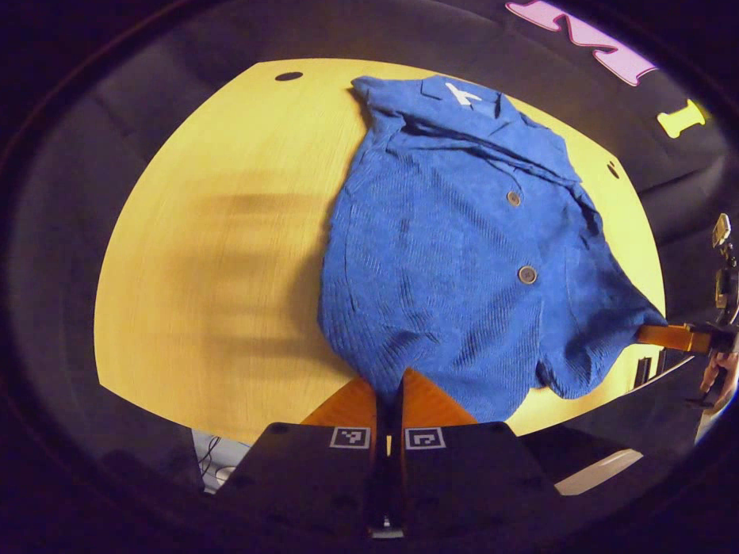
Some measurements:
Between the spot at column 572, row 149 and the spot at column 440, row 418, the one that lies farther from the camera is the spot at column 572, row 149.
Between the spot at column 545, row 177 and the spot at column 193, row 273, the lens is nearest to the spot at column 193, row 273.
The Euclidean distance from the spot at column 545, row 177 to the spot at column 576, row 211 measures 0.077 m.
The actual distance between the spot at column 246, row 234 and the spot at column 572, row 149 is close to 0.605 m.
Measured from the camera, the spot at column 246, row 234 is 0.235 m away.
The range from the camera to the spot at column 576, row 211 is 0.276 m.
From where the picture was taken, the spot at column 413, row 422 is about 0.082 m away.
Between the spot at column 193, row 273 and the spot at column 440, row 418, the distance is 0.266 m.
